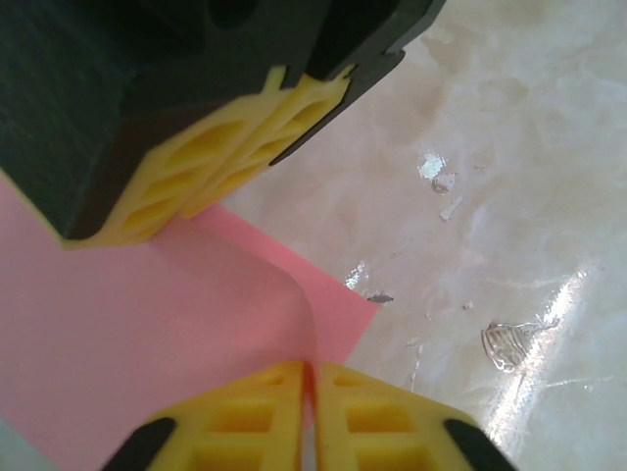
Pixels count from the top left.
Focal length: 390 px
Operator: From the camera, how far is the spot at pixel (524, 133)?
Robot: The depth is 14.0 cm.
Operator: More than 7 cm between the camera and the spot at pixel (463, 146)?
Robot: yes
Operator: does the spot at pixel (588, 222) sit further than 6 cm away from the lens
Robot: yes
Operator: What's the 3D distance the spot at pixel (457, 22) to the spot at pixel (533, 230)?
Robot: Roughly 8.8 cm.
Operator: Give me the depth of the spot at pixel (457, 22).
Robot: About 15.2 cm from the camera.
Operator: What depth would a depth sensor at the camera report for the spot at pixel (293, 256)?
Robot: The camera is 13.4 cm from the spot at pixel (293, 256).
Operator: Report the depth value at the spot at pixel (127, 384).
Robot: The depth is 12.5 cm.
